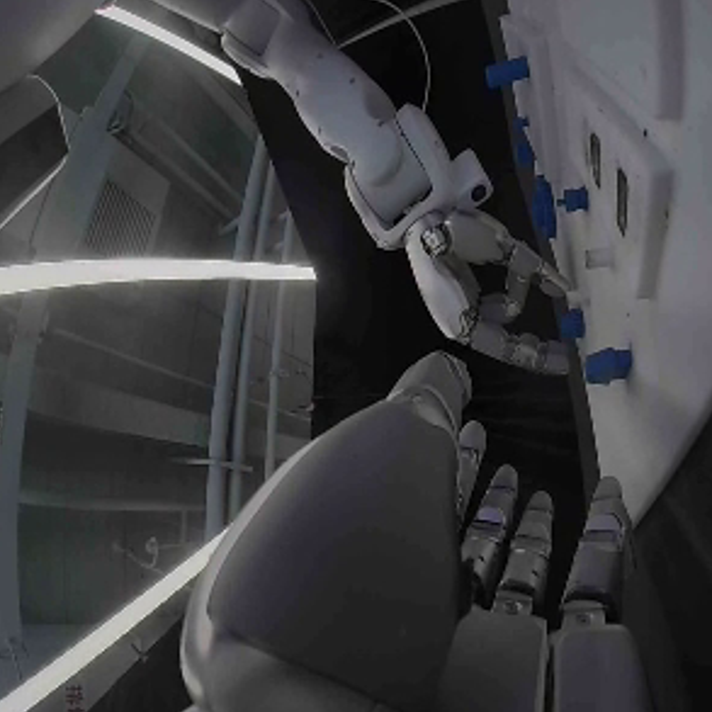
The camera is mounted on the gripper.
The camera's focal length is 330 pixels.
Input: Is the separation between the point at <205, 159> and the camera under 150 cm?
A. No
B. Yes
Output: A. No
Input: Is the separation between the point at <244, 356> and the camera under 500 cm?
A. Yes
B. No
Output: A. Yes
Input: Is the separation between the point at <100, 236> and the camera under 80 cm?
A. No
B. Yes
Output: A. No
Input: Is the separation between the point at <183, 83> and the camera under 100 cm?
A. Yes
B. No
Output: B. No
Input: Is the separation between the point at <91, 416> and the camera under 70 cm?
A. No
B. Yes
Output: A. No
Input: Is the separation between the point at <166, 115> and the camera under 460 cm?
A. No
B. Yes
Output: B. Yes
